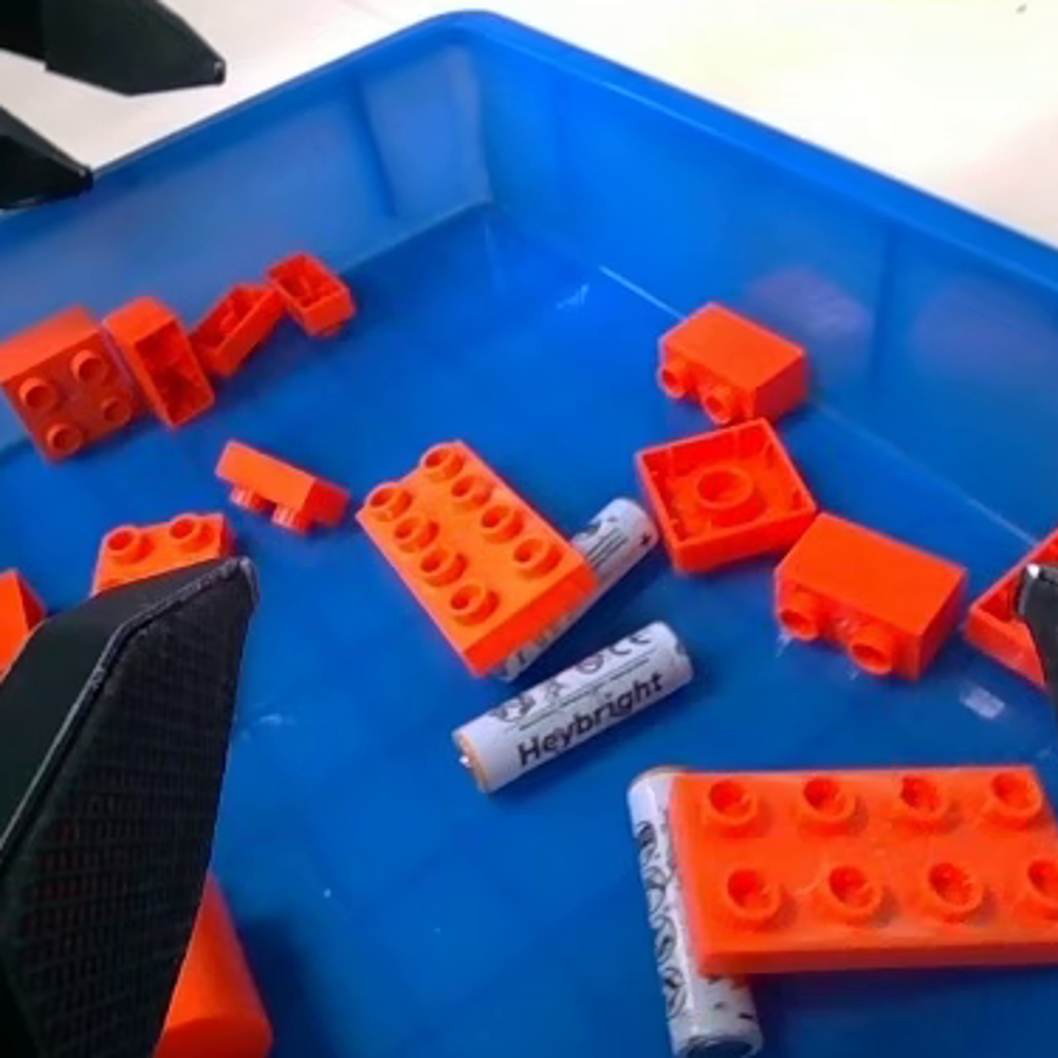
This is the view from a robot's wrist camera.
The camera's distance to the battery at pixel (613, 684) comes out to 8 inches.
End to end, the battery at pixel (613, 684) spans about 2 inches.
The z-distance from the camera to the long orange toy brick at pixel (932, 867) is 7 inches.
